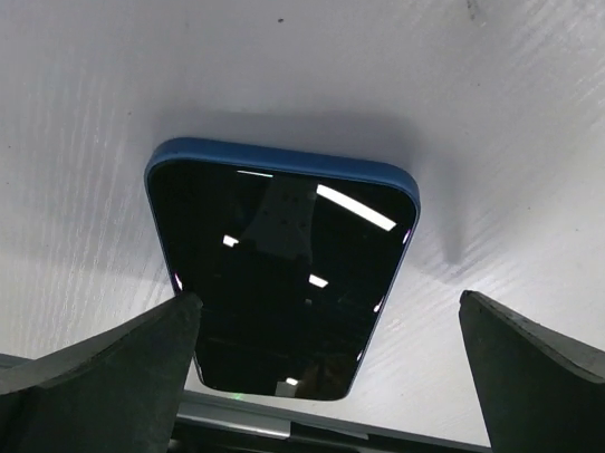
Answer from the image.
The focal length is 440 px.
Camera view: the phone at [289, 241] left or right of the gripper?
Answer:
left
